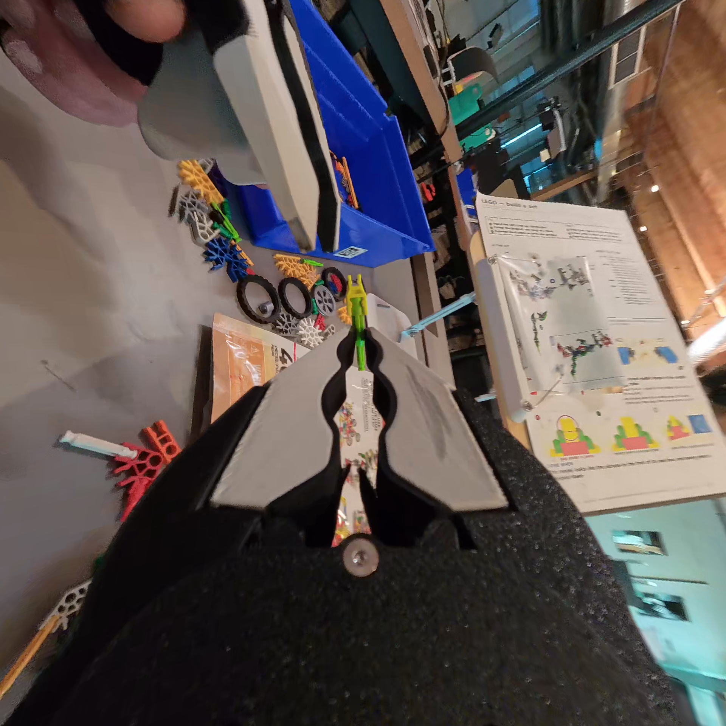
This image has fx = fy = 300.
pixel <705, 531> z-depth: 16 ft
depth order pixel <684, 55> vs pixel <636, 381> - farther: pixel <684, 55>
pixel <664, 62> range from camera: 13 ft
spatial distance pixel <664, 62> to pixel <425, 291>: 20 ft
